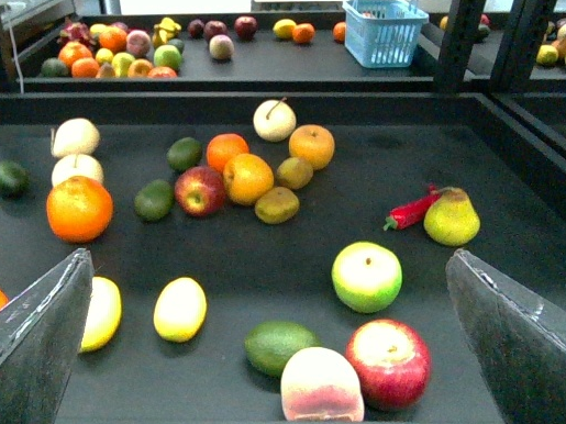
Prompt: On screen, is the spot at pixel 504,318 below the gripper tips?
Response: Yes

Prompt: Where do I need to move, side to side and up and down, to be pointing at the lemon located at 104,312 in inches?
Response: 6.0 inches left / 12.6 inches down

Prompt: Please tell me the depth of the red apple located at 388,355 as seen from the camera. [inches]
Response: 16.7 inches

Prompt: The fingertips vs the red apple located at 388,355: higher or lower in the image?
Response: Higher

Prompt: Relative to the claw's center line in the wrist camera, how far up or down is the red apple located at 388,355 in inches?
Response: 11.9 inches down

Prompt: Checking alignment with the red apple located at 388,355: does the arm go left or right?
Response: Right

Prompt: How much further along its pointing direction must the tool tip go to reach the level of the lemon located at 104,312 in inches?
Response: 10.7 inches

